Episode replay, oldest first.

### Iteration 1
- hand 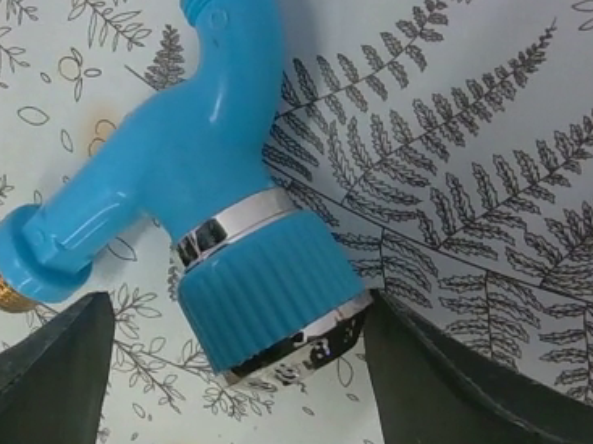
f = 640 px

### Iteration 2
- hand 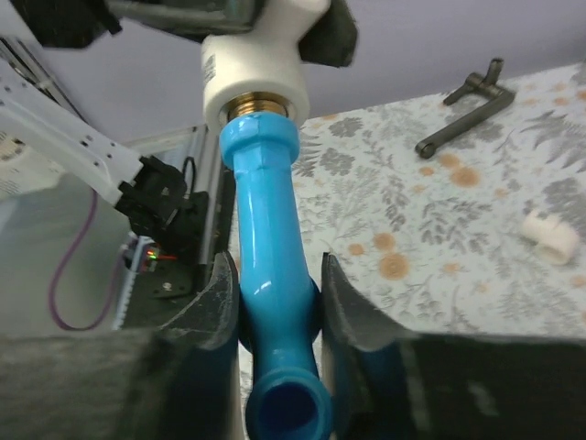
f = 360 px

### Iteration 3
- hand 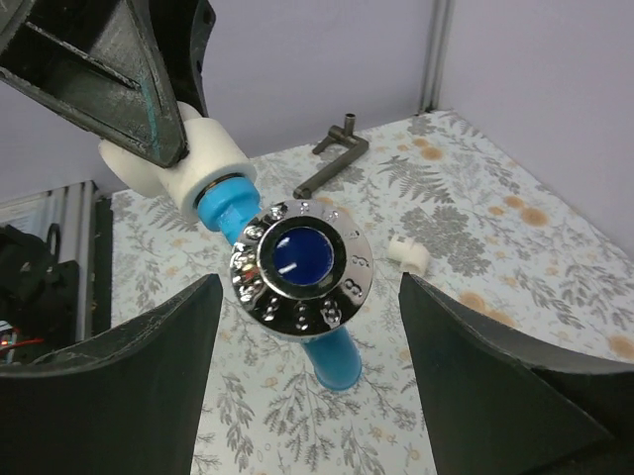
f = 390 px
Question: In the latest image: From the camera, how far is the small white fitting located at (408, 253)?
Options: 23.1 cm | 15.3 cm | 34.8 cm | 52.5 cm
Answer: 52.5 cm

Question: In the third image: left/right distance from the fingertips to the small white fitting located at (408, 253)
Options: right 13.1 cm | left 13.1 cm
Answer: right 13.1 cm

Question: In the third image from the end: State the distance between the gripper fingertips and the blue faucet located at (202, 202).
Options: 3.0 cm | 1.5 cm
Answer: 3.0 cm

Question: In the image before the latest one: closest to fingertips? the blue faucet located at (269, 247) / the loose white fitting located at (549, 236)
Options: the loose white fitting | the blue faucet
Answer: the blue faucet

